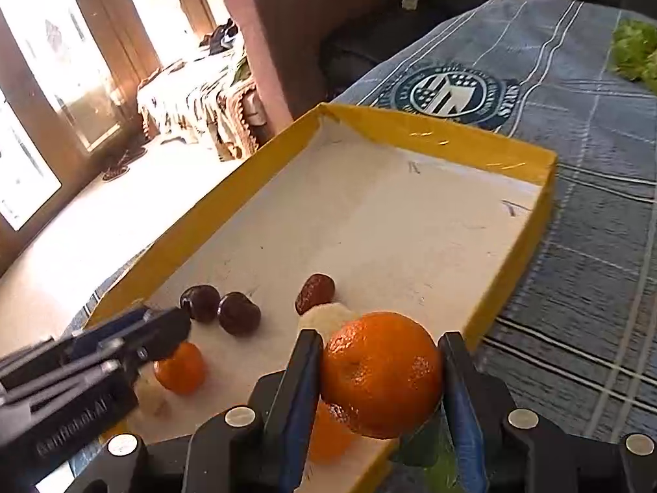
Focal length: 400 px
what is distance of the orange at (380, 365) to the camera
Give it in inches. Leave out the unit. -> 3.8
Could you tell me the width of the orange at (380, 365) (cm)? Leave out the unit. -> 3.2
